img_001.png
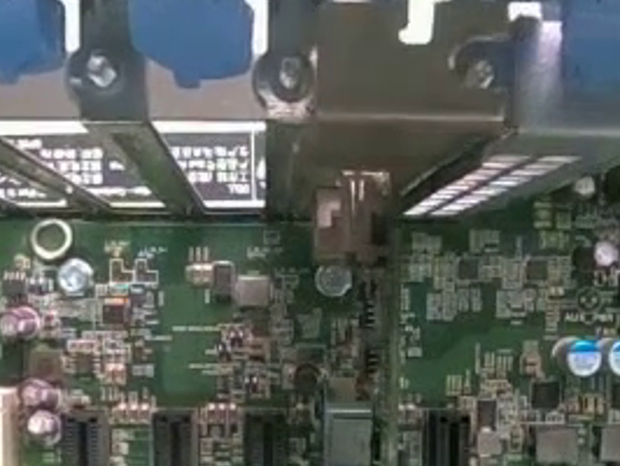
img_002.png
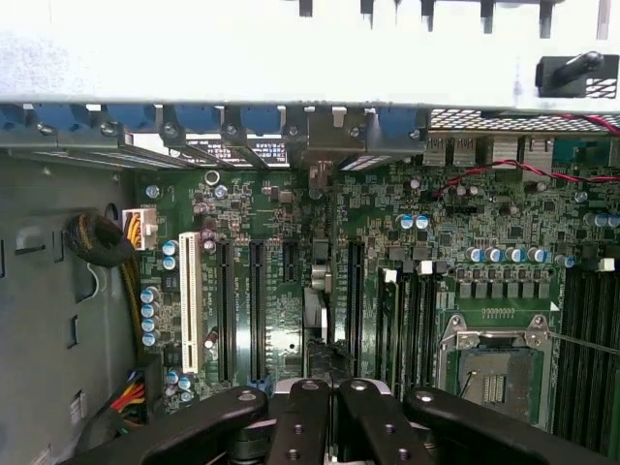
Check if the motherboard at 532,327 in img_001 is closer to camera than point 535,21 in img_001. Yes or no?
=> No
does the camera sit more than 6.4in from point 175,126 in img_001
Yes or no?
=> No
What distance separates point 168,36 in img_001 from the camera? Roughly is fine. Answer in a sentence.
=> It's 4in away.
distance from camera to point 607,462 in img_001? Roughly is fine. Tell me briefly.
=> Approximately 8in.
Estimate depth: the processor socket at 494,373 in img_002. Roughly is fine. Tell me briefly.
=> Estimated at 10in.
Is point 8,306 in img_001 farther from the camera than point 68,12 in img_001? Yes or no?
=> Yes
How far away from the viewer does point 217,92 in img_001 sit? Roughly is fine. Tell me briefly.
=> Approximately 4in.
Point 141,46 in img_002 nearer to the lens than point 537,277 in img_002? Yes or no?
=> Yes
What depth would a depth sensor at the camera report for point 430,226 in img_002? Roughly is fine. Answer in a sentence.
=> I'd say 10in.
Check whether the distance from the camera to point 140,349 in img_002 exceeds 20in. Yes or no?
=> No
